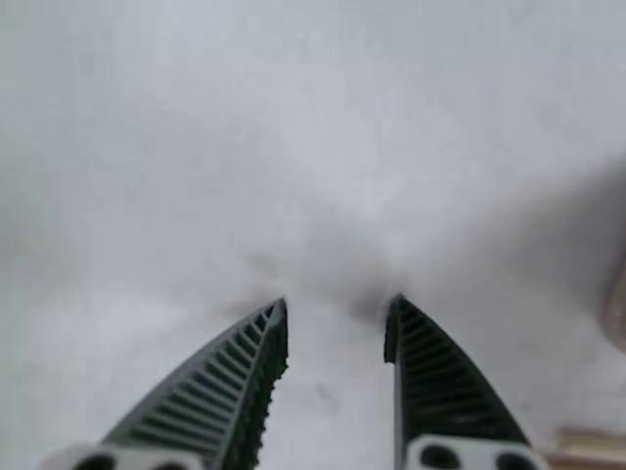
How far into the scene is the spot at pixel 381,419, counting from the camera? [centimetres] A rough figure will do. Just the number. 16
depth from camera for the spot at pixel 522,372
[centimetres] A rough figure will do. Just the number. 15
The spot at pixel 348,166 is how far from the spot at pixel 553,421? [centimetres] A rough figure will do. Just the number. 11
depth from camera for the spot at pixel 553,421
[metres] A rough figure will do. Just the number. 0.15
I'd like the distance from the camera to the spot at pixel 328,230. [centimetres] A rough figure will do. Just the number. 14
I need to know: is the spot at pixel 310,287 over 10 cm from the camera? Yes
